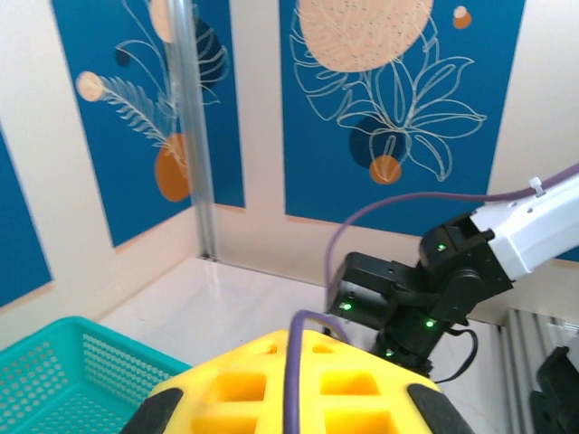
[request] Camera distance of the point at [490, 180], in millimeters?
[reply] From the viewpoint of this photo, the point at [490, 180] is 635 millimeters away.
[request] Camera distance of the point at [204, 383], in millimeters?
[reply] The point at [204, 383] appears at a camera distance of 65 millimeters.
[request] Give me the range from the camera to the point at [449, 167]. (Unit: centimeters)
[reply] Seen from the camera, the point at [449, 167] lies at a depth of 66 centimeters.
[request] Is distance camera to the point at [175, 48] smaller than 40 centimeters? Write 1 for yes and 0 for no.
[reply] 0
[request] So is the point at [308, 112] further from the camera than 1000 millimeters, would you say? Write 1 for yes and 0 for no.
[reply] 0
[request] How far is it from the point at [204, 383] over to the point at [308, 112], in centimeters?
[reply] The 3D distance between the point at [204, 383] and the point at [308, 112] comes to 72 centimeters.
